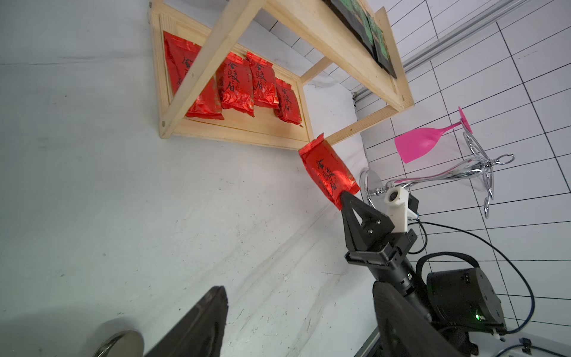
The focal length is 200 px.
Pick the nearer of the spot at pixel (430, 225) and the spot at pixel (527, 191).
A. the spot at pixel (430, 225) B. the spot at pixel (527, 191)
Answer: B
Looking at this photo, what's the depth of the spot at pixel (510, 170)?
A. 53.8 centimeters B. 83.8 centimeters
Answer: A
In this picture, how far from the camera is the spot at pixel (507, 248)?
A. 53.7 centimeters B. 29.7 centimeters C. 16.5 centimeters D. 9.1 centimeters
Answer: A
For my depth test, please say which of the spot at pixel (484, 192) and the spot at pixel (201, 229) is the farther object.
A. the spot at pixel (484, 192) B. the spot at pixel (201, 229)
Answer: A
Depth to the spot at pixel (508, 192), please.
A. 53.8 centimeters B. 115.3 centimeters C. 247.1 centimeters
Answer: A
